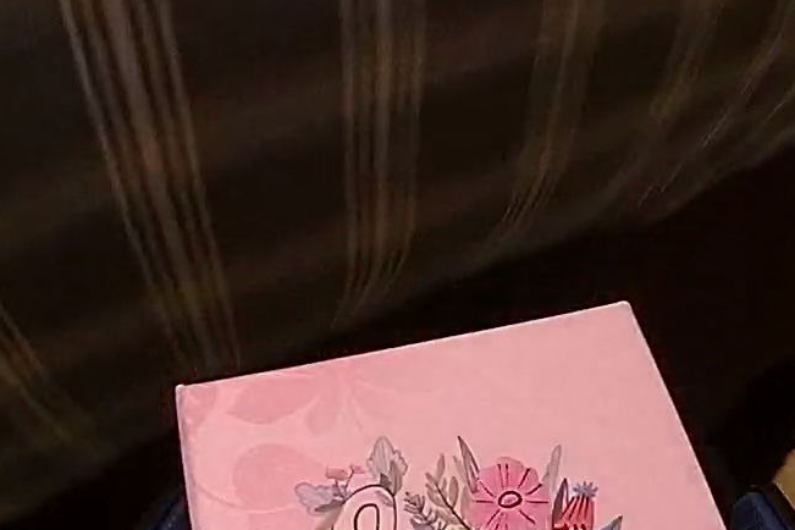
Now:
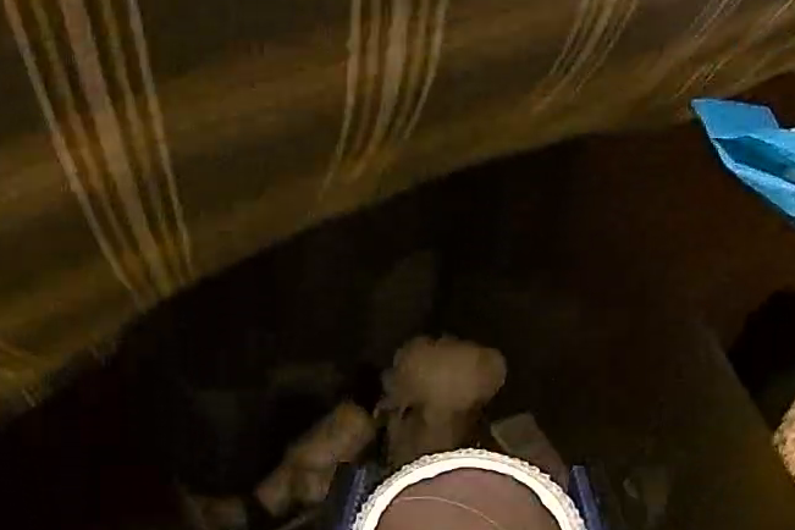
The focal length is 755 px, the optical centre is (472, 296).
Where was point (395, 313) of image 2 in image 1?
hidden
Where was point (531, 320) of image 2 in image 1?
hidden
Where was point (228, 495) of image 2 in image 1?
out of view
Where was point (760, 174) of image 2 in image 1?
moved
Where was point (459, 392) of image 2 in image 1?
hidden
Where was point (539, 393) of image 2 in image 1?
hidden
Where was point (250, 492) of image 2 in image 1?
out of view
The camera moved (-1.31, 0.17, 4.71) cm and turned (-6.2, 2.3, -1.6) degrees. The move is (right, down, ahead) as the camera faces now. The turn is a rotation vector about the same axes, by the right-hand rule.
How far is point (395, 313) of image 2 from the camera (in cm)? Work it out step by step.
Match in image 1: hidden, so can't triangulate
Depth: about 41.0 cm
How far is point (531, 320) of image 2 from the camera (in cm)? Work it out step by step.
Match in image 1: hidden, so can't triangulate
Depth: about 42.1 cm
